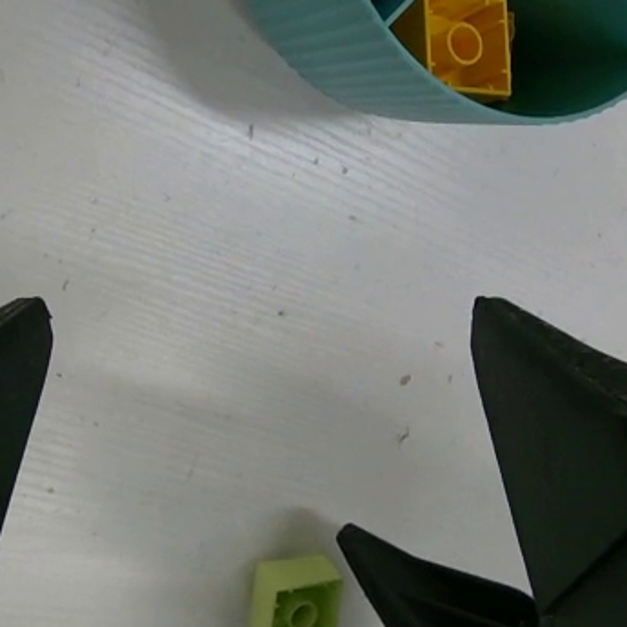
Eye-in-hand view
1. How far are the gripper fingertips from the lime green brick? Reply in plain English.
Distance is 19.2 cm.
